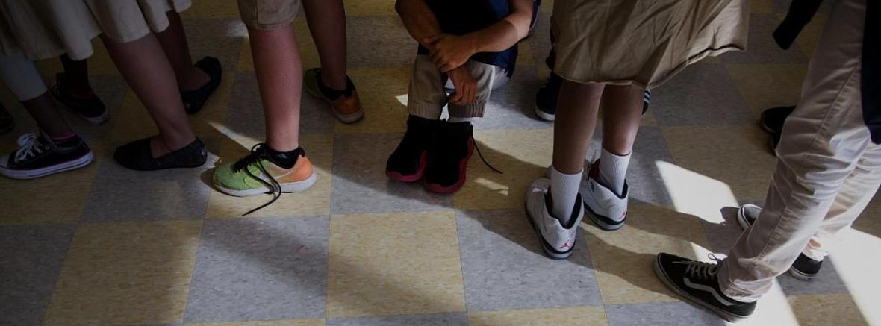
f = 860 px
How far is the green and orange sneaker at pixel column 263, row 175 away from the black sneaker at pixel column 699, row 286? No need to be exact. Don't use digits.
four feet
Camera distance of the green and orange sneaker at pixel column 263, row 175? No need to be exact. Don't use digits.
seven feet
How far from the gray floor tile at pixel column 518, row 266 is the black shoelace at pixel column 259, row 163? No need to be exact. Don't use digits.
two feet
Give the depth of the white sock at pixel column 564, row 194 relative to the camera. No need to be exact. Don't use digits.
six feet
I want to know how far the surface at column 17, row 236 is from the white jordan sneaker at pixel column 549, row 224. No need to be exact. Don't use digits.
four feet
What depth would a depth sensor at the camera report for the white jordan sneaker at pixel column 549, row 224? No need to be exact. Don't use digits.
seven feet
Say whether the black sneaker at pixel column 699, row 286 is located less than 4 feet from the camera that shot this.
no
